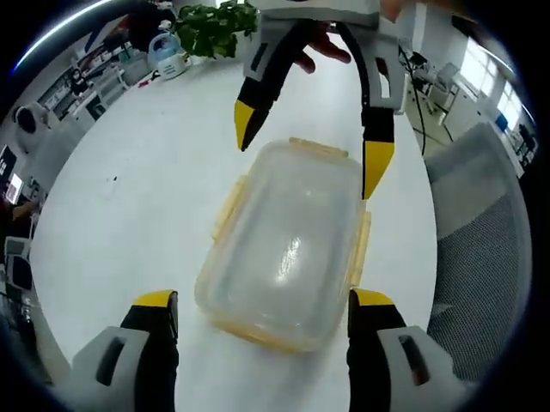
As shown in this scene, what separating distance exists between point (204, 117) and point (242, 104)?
0.812 feet

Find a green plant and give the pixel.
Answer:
[210,26]

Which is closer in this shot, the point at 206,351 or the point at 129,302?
the point at 206,351

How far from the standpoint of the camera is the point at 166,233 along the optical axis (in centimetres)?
21.7

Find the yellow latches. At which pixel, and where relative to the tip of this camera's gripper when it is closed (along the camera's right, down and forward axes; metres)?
(359, 249), offset (0.107, -0.001, 0.069)

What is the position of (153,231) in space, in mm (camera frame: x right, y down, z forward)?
(-167, 34, 219)

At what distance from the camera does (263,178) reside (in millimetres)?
246

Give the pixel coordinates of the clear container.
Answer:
[288,245]

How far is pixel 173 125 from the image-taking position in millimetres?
333

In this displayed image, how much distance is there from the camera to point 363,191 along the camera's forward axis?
123 mm

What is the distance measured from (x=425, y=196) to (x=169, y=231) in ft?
1.302

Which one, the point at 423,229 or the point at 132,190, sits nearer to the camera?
the point at 423,229

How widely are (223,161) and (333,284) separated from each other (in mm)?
226

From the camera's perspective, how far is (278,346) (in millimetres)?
150

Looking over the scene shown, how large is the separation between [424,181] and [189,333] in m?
0.421

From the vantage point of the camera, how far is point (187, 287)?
0.601 ft

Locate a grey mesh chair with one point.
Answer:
(481, 240)

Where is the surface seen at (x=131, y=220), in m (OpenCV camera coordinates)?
(-0.224, 0.020, 0.230)

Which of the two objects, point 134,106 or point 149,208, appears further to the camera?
point 134,106

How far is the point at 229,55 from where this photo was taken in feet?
1.536

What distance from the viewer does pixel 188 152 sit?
0.285 meters
